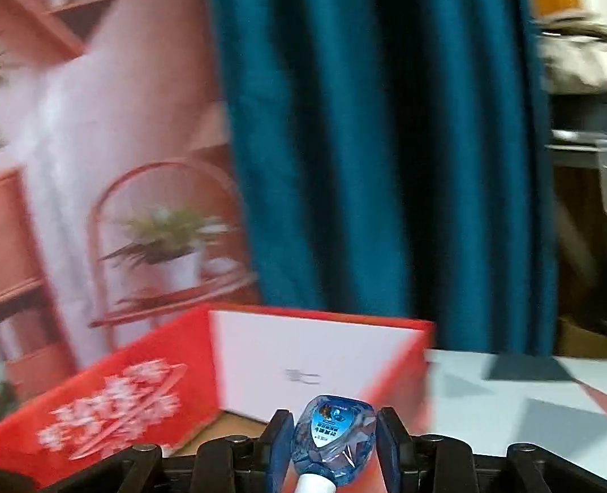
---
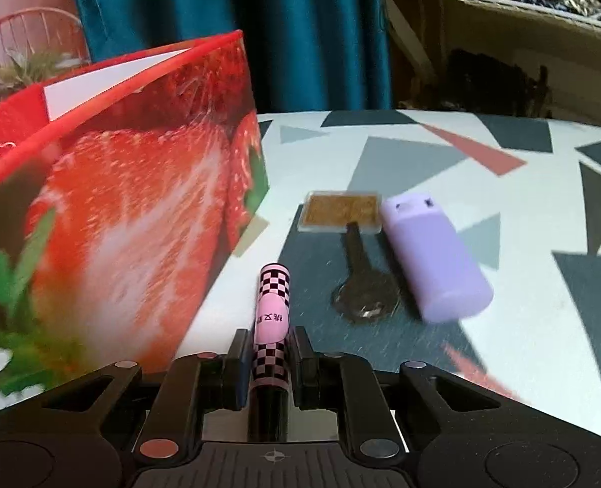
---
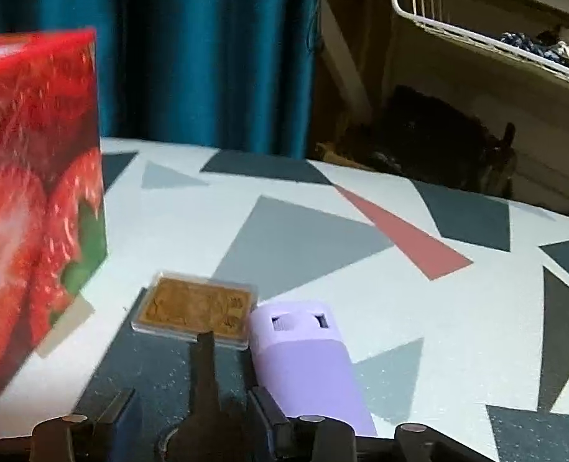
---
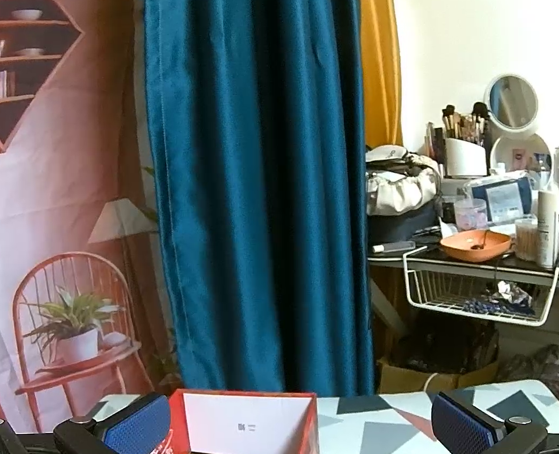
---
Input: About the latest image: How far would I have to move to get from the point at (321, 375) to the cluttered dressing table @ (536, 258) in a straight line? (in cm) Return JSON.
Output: {"result_cm": 54.1}
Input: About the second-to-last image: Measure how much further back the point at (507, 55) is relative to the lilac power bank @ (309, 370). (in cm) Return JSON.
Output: {"result_cm": 27.5}
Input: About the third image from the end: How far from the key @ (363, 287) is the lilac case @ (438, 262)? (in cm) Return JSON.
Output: {"result_cm": 4.6}
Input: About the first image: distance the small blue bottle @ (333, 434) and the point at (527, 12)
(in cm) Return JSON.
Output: {"result_cm": 67.8}
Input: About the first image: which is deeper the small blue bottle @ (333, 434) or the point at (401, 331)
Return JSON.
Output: {"result": "point at (401, 331)"}
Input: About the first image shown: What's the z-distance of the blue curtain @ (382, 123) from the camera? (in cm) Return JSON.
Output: {"result_cm": 50.2}
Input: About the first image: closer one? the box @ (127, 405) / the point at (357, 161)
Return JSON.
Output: {"result": "box @ (127, 405)"}
